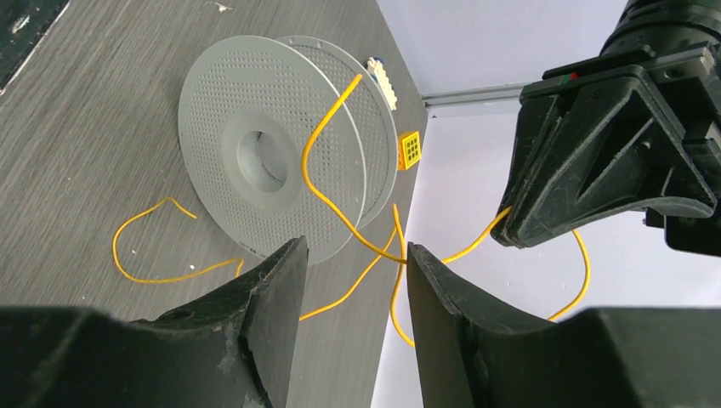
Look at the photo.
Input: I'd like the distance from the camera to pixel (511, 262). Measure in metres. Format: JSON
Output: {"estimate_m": 0.768}
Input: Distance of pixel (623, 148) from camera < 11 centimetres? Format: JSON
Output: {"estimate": false}
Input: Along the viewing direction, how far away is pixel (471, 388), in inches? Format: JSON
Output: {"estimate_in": 2.5}
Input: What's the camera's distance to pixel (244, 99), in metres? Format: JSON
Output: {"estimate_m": 0.292}
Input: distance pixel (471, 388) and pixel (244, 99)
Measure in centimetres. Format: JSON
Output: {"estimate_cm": 28.0}
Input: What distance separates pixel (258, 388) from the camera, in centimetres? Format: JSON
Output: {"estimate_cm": 8.0}
